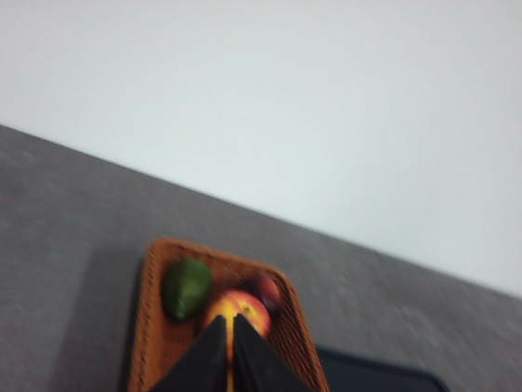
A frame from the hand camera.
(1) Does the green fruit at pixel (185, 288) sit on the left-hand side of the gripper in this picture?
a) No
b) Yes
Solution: b
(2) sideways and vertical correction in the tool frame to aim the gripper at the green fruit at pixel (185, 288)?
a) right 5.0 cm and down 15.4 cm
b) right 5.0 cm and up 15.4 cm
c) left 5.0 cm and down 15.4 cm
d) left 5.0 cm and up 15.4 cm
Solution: c
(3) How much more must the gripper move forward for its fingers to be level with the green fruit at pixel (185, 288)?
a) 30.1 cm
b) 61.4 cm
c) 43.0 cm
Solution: a
